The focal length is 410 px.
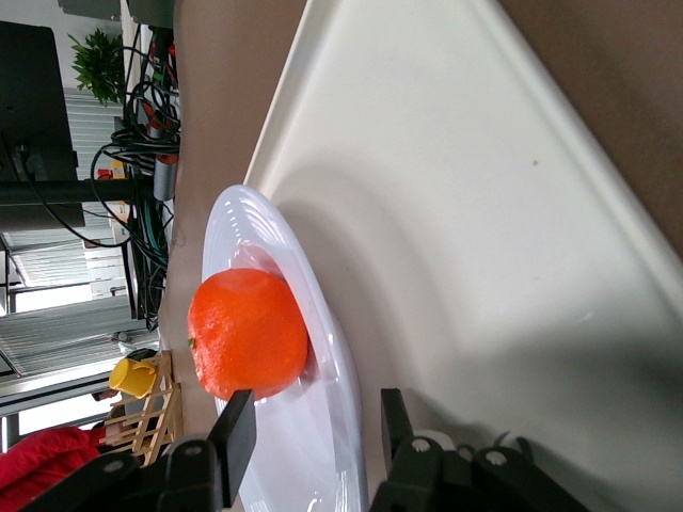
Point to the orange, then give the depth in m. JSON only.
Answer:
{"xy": [247, 347], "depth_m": 0.209}

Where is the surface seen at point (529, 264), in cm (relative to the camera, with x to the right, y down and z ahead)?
(4.9, 0.2, 10.9)

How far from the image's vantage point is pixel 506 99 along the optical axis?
0.108m

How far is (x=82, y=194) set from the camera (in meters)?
0.766

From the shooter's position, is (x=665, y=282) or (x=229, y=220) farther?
(x=229, y=220)

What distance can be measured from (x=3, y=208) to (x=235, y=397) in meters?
0.831

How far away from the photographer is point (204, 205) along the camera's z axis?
0.450m

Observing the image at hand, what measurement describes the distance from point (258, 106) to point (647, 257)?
0.249 m

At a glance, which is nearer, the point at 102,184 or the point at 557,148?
the point at 557,148

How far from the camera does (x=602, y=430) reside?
0.098 meters

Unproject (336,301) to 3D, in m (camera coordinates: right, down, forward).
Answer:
(-0.004, 0.022, 0.206)

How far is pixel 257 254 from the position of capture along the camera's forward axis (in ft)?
0.778

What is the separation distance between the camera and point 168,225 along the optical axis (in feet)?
2.393

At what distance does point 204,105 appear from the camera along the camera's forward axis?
1.312 feet

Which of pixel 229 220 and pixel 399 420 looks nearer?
pixel 399 420

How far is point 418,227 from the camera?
0.146 meters

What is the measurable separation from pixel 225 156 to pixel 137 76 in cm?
55.9

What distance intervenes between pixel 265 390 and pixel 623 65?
0.654ft
